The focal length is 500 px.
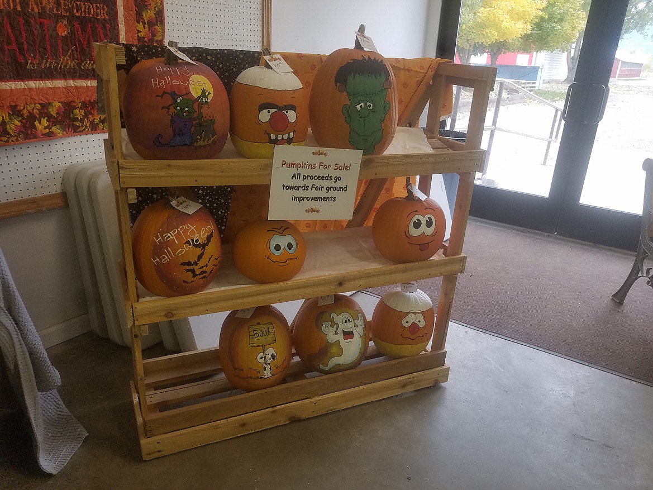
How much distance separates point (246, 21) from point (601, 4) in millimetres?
2368

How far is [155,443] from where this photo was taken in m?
1.55

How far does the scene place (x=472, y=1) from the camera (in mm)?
3796

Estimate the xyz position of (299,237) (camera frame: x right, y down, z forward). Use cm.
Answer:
(-9, -2, 155)

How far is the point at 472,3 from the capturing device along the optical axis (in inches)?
150

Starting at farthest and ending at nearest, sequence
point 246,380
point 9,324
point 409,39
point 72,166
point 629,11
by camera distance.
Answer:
point 409,39
point 629,11
point 72,166
point 246,380
point 9,324

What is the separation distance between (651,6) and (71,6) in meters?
3.31

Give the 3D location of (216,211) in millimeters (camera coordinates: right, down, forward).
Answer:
(-375, -114, 1699)

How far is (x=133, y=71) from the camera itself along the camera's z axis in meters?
1.26

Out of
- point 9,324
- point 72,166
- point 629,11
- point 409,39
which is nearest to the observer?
point 9,324

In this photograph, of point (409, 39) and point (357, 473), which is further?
point (409, 39)

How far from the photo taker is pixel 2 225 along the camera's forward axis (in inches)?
73.0

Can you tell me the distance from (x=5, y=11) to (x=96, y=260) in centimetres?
92

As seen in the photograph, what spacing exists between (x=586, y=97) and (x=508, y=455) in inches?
105

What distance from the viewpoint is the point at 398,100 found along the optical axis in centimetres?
181

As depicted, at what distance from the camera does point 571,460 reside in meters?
1.66

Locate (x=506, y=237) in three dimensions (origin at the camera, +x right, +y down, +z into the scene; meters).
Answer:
(1.33, -0.05, 3.67)

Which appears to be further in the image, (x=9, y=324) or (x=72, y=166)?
(x=72, y=166)

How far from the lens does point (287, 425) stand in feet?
5.69

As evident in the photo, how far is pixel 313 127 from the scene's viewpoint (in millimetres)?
1506

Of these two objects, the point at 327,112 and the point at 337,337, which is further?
the point at 337,337

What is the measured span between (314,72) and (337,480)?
131 cm

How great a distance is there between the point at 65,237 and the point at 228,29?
116cm
